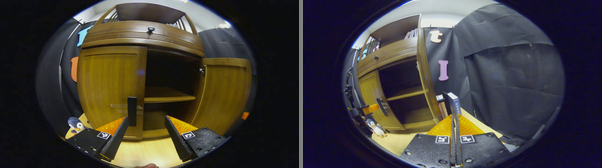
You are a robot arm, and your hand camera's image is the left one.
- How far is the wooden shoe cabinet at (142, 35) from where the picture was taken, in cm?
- 21.1cm
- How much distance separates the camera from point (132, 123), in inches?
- 9.9in
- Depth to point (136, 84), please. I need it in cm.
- 25.5cm
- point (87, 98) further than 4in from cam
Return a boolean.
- true
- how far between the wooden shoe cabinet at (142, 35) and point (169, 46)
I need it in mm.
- 110mm
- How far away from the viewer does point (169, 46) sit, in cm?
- 23.4cm
